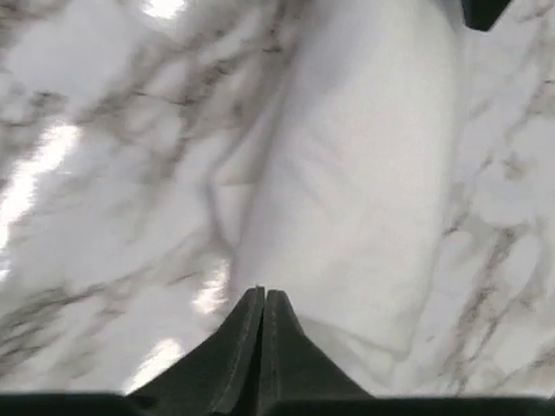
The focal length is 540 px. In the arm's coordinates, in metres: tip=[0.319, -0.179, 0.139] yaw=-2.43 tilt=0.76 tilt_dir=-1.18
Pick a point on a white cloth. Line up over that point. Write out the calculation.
White cloth: pixel (342, 199)
Spot straight below the gripper: (202, 232)
Offset right in the picture ≈ 0.054 m
Offset up in the picture ≈ 0.020 m
Picture right, in the arm's axes = (cos(yaw), sin(yaw)) = (cos(-2.43), sin(-2.43)) = (-0.757, -0.653)
Picture up, in the arm's axes = (-sin(yaw), cos(yaw)) = (0.653, -0.757)
Move = offset right · picture right + offset up · picture up = 0.054 · (-0.757, -0.653) + 0.020 · (0.653, -0.757) = (-0.028, -0.050) m
New position = tip + move = (0.319, -0.179) + (-0.028, -0.050) = (0.291, -0.229) m
Distance to move = √((-0.028)² + (-0.050)²) = 0.057 m
Already lined up (within 0.02 m)? 0.057 ≥ 0.02, so no
